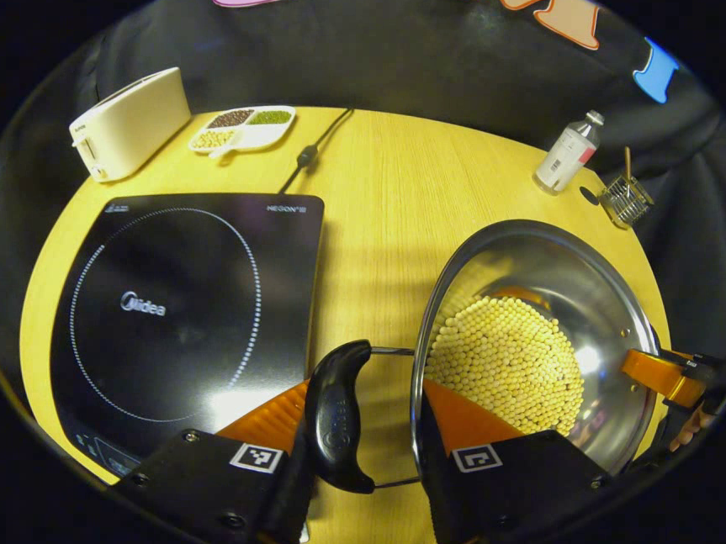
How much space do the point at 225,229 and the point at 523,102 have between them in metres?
0.530

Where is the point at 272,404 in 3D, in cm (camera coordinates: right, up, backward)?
(-4.2, -6.9, -10.5)

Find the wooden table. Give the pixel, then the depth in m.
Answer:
[378,214], 0.272 m

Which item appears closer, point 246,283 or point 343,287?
point 246,283

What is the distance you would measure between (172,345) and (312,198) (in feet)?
0.552

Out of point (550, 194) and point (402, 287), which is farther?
point (550, 194)

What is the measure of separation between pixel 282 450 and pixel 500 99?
1.869 ft

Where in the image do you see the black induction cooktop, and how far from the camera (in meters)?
(183, 307), 0.154 meters

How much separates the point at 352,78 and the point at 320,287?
0.398m

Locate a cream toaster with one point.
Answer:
(130,122)

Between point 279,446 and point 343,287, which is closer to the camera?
point 279,446

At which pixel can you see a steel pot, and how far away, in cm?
(546, 248), 17.3 cm

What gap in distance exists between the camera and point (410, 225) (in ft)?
0.886

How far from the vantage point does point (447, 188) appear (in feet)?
1.015

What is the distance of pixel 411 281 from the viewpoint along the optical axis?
0.237 meters

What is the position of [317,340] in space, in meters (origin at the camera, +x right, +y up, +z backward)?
(-0.035, -0.060, -0.199)

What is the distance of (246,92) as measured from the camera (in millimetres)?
349

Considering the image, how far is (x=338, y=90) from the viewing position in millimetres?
362

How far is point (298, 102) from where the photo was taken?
1.257 ft

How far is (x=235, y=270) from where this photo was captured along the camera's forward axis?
0.172 m

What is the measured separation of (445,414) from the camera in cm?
9.4
